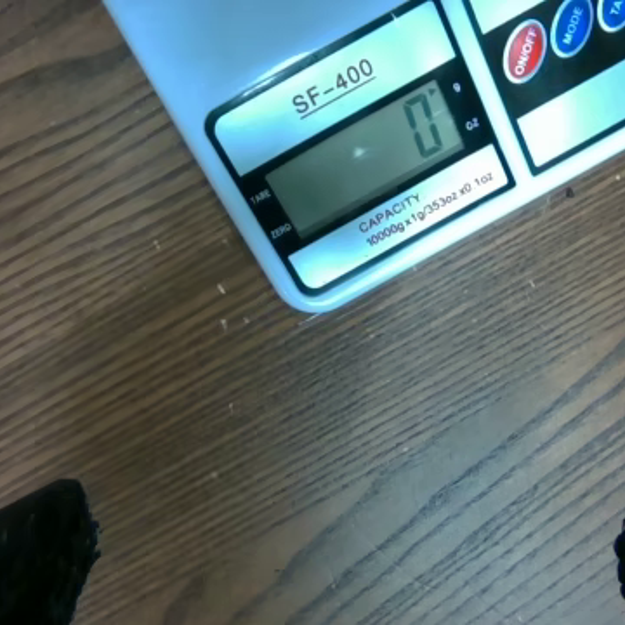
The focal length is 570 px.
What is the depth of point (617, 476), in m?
0.202
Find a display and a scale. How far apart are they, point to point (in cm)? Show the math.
Display: at (361, 162), depth ≈ 15.0 cm
Scale: at (386, 118), depth ≈ 14.8 cm
Offset across the image ≈ 1.3 cm
Depth offset = 15.0 - 14.8 = 0.2 cm
Distance = √(offset across the image² + depth offset²) = √(1.3² + 0.2²) = 1.3 cm
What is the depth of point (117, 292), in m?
0.169
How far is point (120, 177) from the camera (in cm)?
16.2
